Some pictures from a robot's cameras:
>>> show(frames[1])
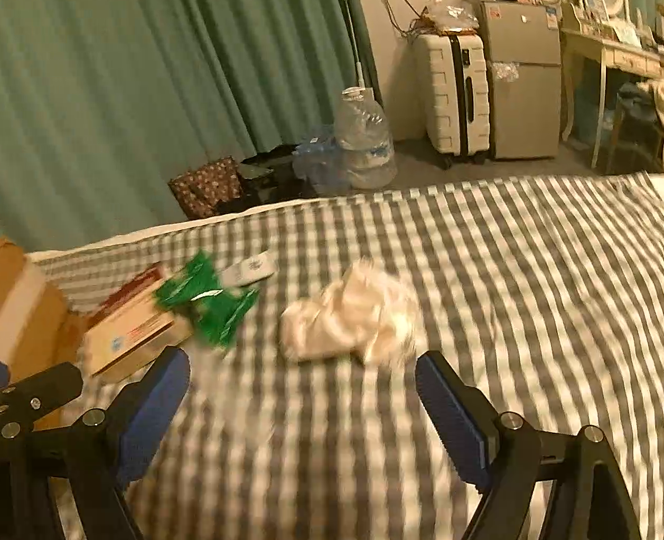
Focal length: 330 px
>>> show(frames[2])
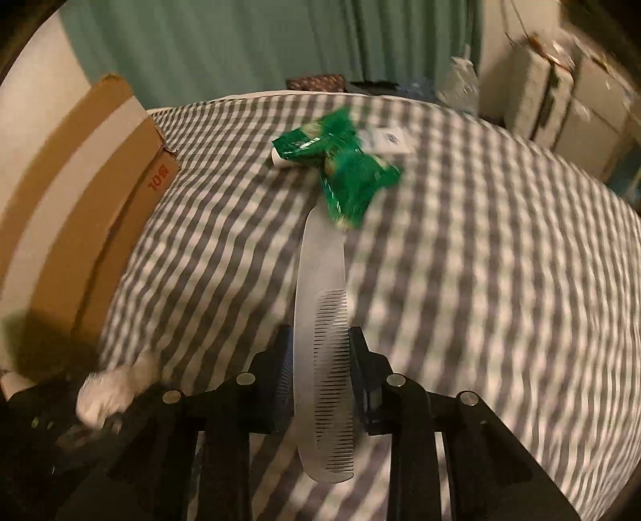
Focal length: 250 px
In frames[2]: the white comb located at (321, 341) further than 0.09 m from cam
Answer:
Yes.
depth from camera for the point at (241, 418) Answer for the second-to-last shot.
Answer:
About 0.21 m from the camera.
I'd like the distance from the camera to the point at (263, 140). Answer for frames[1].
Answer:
About 1.91 m.
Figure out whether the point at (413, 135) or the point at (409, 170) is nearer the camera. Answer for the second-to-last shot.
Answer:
That's the point at (409, 170).
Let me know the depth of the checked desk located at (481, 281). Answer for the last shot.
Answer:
Roughly 0.12 m.
